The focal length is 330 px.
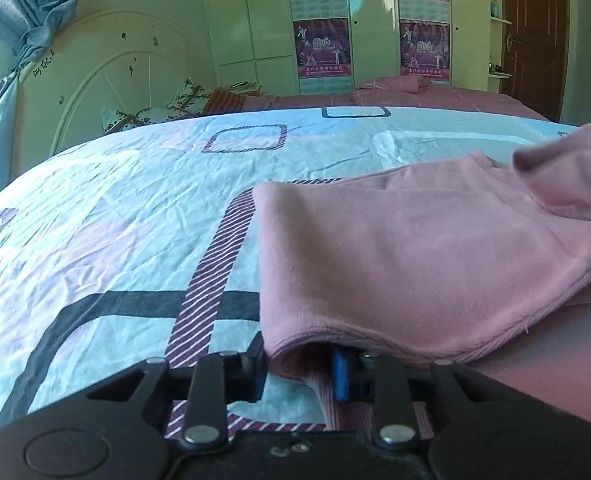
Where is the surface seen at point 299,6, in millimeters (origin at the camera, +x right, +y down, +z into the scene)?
(22, -1637, 1900)

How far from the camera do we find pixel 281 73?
86.82 inches

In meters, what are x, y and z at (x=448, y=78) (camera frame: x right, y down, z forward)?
(1.141, -1.234, 2.096)

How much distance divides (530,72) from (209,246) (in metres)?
3.51

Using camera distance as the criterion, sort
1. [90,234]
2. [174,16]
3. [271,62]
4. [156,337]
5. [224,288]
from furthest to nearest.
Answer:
[271,62] → [174,16] → [90,234] → [224,288] → [156,337]

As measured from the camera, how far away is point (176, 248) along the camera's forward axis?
0.24 meters

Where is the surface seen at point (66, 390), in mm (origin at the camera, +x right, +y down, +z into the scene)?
(-127, 80, 136)

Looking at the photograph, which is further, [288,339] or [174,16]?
[174,16]

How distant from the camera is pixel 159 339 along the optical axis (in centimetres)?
16.9

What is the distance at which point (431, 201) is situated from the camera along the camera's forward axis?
0.24 m

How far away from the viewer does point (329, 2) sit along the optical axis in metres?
1.87

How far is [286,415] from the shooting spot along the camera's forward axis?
12.9 cm

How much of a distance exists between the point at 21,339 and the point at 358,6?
248.6cm

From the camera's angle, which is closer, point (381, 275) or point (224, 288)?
point (381, 275)

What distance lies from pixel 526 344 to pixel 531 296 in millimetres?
27

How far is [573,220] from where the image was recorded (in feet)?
0.64

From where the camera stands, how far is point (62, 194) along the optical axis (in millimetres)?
342

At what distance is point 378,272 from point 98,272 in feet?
0.66

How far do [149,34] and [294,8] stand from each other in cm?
116.7

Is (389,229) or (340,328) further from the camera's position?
(389,229)

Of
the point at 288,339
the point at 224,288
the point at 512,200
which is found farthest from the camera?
the point at 512,200

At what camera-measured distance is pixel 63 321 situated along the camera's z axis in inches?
6.97

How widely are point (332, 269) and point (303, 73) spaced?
2362mm
